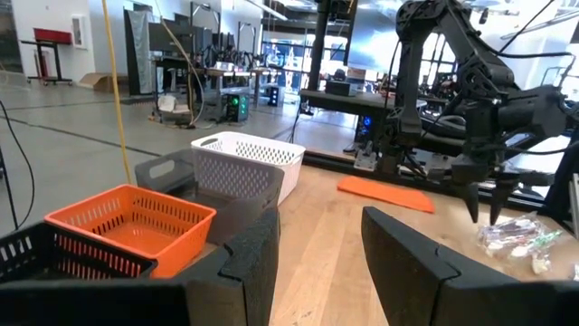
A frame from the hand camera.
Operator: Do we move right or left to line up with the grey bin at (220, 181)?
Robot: left
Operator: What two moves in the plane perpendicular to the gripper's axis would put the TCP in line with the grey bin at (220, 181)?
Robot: left: 0.141 meters, down: 0.151 meters
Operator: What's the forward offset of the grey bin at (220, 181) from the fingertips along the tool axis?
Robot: about 0.391 meters
